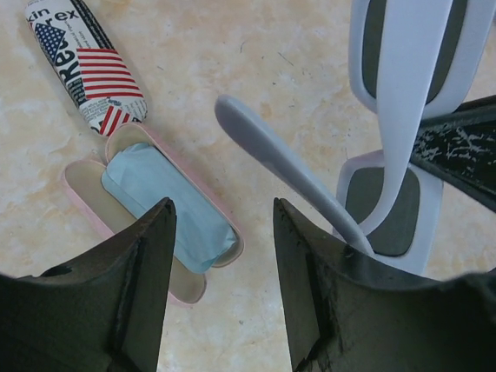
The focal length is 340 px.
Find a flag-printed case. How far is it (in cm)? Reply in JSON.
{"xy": [88, 68], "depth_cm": 31.2}
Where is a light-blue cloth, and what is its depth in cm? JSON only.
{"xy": [186, 214], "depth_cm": 32.6}
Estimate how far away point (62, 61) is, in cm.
30.8
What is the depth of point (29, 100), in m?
0.330
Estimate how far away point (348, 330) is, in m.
0.060
